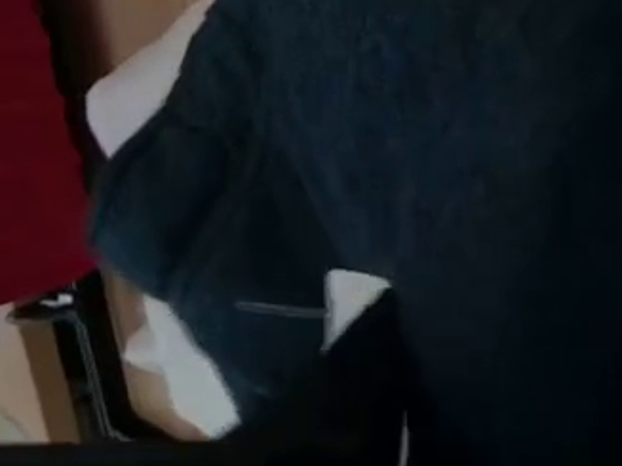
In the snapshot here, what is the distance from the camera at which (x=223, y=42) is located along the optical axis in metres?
0.15

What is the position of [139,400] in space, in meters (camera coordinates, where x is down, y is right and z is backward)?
(0.126, -0.126, -0.496)

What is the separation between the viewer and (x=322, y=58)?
0.396ft

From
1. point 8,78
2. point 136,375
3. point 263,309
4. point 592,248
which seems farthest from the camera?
point 136,375

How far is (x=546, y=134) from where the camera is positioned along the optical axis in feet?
0.25

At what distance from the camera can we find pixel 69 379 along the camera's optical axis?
0.61 meters

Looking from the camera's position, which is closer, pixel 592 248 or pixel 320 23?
pixel 592 248

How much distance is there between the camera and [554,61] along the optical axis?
7.8cm

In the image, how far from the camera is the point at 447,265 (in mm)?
85

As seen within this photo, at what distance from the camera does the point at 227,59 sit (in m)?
0.15

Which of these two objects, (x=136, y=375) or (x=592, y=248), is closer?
(x=592, y=248)

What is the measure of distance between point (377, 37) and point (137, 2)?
0.28 m

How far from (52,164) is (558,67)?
34.1 cm

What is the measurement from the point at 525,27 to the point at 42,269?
0.35 meters

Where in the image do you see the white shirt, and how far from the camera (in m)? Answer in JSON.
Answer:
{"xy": [179, 368], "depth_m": 0.291}

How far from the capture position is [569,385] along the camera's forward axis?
7.2 cm

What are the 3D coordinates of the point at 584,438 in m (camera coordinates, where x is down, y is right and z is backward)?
(0.024, 0.032, -0.068)
